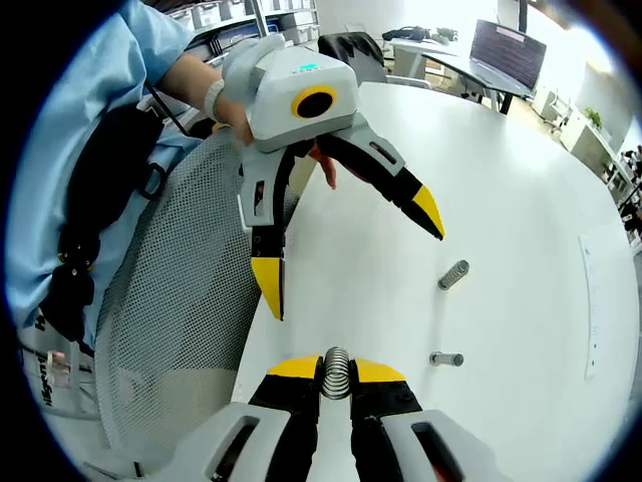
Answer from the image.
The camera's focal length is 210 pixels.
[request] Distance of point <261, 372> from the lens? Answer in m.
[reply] 0.210 m
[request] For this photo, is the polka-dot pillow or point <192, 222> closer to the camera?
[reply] no polka-dot pillow in view
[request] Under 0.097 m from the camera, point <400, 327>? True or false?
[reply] false
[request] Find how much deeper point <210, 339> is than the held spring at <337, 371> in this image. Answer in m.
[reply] 0.142 m
